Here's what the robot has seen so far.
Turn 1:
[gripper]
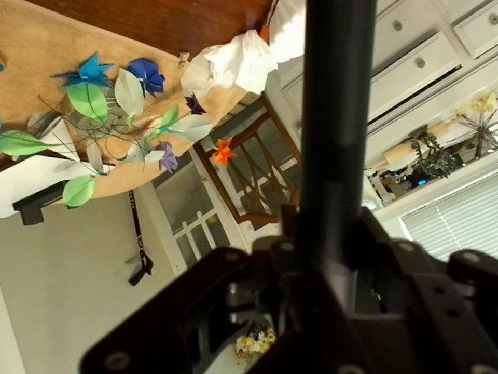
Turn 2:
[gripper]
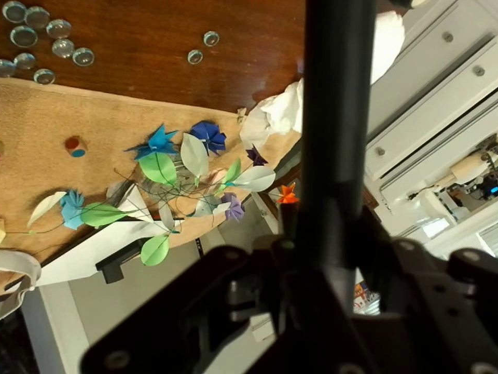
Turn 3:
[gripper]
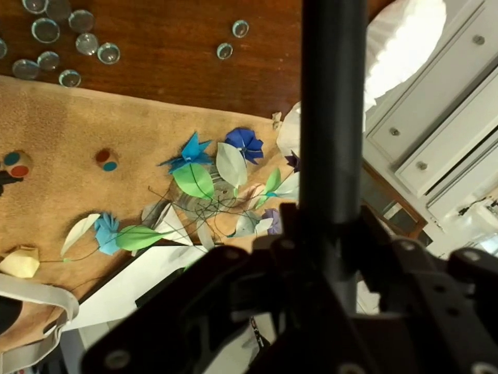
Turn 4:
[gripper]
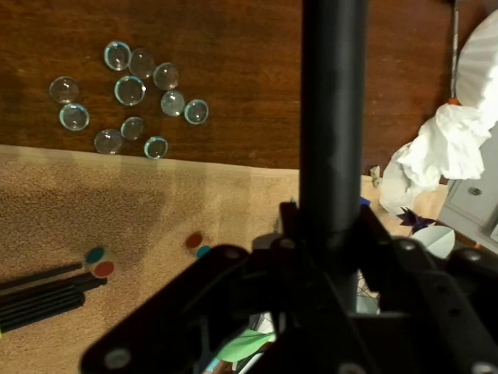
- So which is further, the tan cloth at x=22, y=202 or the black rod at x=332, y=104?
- The tan cloth
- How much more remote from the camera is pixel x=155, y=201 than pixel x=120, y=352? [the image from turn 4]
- 24.5 cm
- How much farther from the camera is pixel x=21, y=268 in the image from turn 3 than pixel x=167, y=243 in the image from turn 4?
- 11.1 cm
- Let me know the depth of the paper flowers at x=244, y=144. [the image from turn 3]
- 54.6 cm
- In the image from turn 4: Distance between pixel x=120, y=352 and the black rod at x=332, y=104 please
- 10.3 cm
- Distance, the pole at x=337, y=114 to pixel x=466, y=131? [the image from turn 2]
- 155.0 cm
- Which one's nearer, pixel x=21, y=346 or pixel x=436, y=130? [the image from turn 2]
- Pixel x=436, y=130
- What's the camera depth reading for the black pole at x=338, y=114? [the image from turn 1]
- 12.9 cm
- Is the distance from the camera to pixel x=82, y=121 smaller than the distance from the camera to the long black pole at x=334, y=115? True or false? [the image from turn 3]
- False
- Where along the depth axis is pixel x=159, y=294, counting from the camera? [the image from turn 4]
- 10.1 cm
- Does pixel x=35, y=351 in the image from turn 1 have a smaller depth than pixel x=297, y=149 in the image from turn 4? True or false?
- False
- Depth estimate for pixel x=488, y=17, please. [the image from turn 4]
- 44.1 cm
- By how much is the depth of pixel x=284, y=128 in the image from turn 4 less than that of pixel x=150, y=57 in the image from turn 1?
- 18.6 cm
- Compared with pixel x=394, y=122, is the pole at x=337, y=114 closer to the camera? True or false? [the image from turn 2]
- True
